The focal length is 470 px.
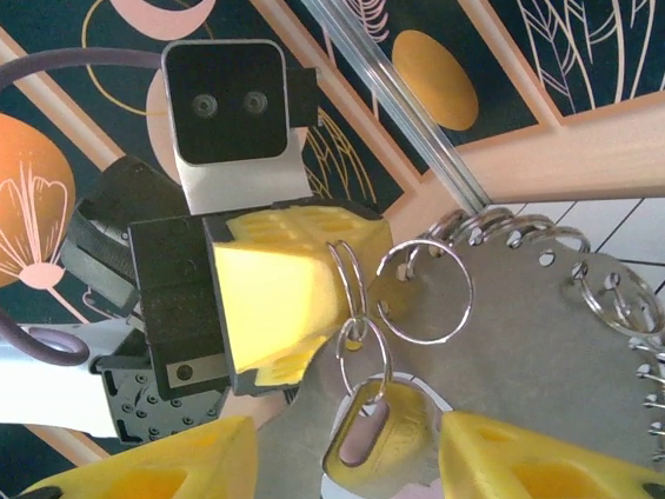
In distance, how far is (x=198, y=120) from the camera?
16.9cm

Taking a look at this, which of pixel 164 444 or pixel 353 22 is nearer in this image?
pixel 164 444

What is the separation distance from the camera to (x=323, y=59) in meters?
0.786

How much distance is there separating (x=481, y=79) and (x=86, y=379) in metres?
0.597

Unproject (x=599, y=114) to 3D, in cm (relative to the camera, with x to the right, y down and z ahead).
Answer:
(30.5, -15.4, 52.9)

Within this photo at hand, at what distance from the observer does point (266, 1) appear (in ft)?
2.476

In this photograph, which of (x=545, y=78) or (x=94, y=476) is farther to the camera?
(x=545, y=78)

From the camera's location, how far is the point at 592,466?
66 millimetres

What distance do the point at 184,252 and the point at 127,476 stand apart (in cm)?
10.6

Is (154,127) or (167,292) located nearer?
(167,292)

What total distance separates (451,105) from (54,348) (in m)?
0.653

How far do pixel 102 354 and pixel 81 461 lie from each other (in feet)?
1.871

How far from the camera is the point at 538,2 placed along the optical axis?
48.9 cm

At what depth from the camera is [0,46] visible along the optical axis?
658mm

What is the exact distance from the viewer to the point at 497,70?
0.604m

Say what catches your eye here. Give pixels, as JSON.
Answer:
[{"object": "key", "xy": [376, 444]}, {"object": "grey plate", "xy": [537, 332]}]

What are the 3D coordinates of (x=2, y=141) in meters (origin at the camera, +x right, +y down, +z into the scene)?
(-0.469, -0.153, 0.666)

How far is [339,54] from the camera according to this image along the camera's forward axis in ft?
2.600
